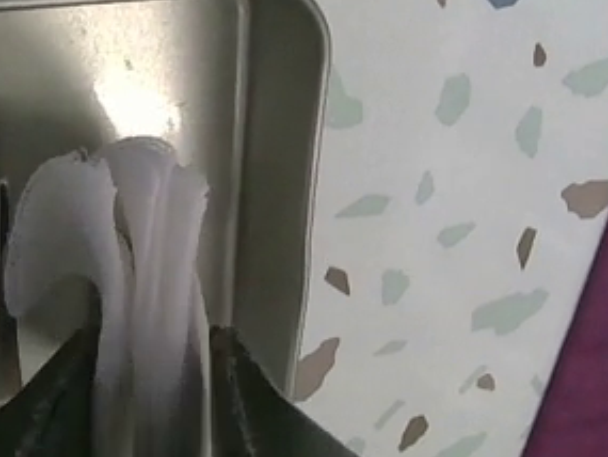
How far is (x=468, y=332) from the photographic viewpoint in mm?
228

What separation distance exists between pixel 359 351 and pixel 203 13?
0.323ft

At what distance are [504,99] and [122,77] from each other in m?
0.092

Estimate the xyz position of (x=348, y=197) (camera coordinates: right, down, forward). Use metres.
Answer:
(0.009, -0.007, 0.185)

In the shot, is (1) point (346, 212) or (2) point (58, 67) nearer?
(2) point (58, 67)

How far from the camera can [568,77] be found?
0.201 metres

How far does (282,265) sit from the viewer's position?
18.2 centimetres

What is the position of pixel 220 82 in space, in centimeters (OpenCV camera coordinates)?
(-1.6, -2.7, 15.5)

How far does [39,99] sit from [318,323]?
0.089 metres

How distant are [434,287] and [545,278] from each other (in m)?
0.038

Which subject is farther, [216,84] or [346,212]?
[346,212]

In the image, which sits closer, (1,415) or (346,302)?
(1,415)

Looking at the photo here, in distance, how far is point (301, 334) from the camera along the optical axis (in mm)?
196

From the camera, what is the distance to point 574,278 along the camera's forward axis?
0.785 ft

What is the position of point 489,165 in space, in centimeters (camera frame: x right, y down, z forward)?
(4.3, -1.5, 20.2)

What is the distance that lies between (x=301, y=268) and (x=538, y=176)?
6.8cm

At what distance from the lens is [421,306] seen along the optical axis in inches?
8.40

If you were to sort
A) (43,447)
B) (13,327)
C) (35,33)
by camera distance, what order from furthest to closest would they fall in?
(13,327) → (35,33) → (43,447)

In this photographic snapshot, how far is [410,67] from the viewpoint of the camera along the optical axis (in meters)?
0.177

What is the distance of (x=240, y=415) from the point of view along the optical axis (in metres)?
0.102

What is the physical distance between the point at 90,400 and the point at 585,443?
20.4cm

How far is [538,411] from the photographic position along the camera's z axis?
0.865ft

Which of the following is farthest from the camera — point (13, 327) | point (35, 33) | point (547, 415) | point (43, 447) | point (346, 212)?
point (547, 415)
